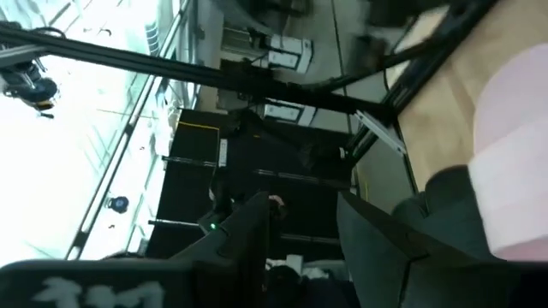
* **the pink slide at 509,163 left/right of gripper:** right
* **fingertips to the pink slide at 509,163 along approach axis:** 8.3 centimetres
